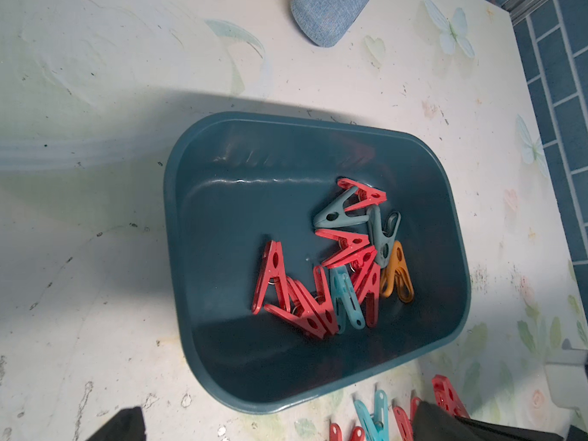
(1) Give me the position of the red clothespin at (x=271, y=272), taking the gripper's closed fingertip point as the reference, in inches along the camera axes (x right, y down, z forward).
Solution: [-0.2, -1.2, 5.2]
